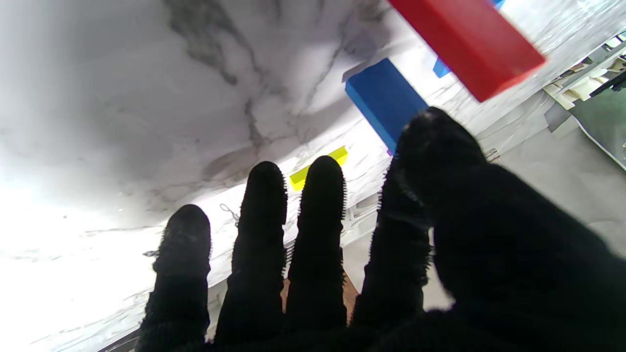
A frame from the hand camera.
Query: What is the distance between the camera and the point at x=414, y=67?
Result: 13.7 cm
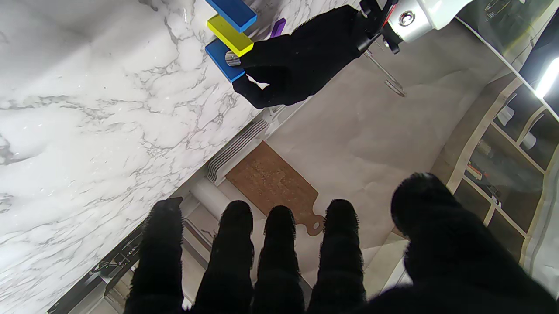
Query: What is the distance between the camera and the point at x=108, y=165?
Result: 27.0 cm
